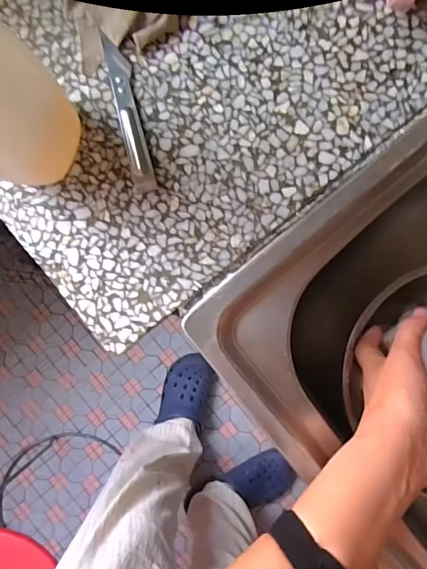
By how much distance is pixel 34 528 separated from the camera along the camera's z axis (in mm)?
1185

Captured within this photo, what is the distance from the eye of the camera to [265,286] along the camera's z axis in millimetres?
363

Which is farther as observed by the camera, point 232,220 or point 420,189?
point 420,189

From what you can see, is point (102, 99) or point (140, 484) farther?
point (140, 484)

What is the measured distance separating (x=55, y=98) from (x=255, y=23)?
171 mm

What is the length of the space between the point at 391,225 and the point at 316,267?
18.7 centimetres

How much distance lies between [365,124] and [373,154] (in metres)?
0.025

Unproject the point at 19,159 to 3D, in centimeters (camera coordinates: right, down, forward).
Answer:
(-13.3, -8.5, 31.2)

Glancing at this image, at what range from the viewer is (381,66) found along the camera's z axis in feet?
1.191

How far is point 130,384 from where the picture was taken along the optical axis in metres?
1.176

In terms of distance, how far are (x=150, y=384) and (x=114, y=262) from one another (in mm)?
849

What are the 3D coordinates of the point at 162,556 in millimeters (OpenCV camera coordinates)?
(-70, 375, 629)

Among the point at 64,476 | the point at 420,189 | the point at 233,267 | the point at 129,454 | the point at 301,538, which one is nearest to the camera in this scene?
the point at 301,538

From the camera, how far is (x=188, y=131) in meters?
0.368

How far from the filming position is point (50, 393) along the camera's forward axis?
1.183m

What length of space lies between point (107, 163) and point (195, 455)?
82.0 cm

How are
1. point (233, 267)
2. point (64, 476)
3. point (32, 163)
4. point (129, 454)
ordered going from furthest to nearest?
point (64, 476) > point (129, 454) > point (233, 267) > point (32, 163)

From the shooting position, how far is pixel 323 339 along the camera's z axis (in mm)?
538

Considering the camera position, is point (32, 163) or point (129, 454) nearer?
point (32, 163)

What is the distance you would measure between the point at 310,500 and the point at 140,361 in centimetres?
90.6

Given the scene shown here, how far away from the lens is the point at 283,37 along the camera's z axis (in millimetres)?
366

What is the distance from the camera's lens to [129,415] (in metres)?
1.185

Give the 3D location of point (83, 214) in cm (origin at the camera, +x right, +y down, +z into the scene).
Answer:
(-10.5, -5.6, 37.0)
